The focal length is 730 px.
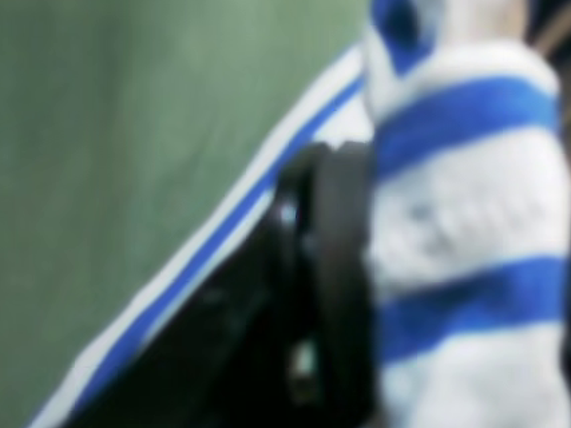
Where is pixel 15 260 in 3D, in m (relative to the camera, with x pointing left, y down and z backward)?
(0.075, 0.014, -0.225)

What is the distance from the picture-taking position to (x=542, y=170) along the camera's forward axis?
0.08 meters

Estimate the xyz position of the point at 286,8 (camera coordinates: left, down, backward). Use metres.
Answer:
(-0.002, -0.060, -0.222)

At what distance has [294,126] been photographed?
21.0cm

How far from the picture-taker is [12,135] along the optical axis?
0.24 meters

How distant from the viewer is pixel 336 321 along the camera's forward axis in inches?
3.73

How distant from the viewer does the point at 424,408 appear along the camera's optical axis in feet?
0.25

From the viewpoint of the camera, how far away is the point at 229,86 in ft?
0.72

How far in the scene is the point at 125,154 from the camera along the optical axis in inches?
8.83

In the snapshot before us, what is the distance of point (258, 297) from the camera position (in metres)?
0.09

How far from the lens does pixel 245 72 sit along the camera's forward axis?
0.22 metres
